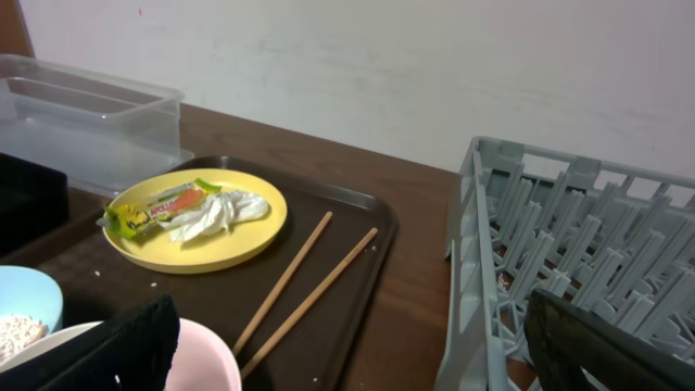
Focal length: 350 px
> Estimate how much forward motion is left before the fingertips come level with the dark brown tray near (364, 212). Roughly is fine.
33 centimetres
> What does the arm have to do, in the gripper's frame, to bring its fingertips to the pink bowl near (212, 365)? Roughly is fine.
left: 8 centimetres, down: 11 centimetres, forward: 7 centimetres
> Need the left-right offset of the green-yellow wrapper near (158, 209) wrt the fingertips. Roughly is fine.
left: 21 centimetres
> Which way must you shift to be aligned with the dark brown tray near (364, 212): left or right?
right
> What's the camera depth reading for the light blue bowl near (27, 290)? Roughly is fine.
25 centimetres
> In this image, how far are the gripper's fingertips from the crumpled white paper near (226, 212)? Roughly is fine.
31 centimetres
> If the end effector travels 11 centimetres straight along where it's pointed, does it stop short of the green-yellow wrapper near (158, 209)? True or false?
true
> Is the light blue bowl near (27, 290) on the gripper's right or left side?
left
